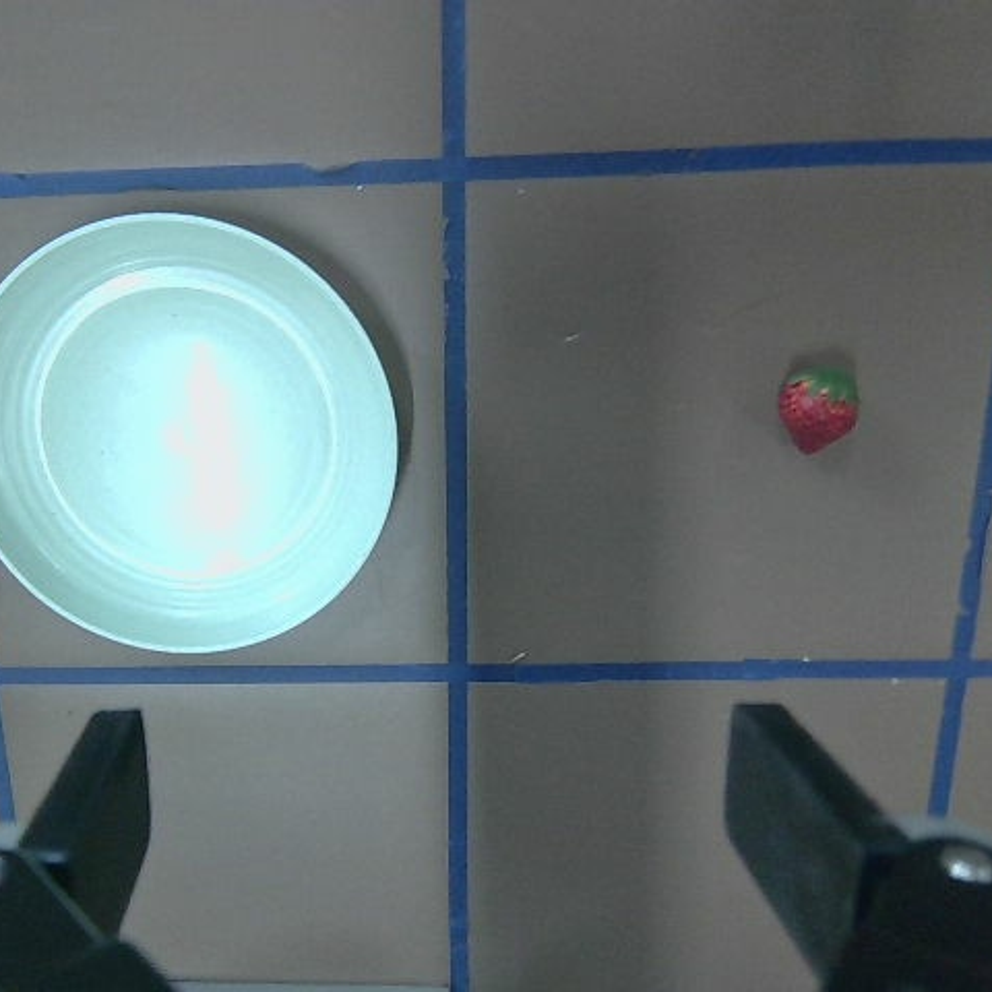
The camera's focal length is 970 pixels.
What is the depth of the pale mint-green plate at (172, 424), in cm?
43.4
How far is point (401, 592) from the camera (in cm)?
46.4
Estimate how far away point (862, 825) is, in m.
0.109
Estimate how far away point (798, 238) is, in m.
0.411
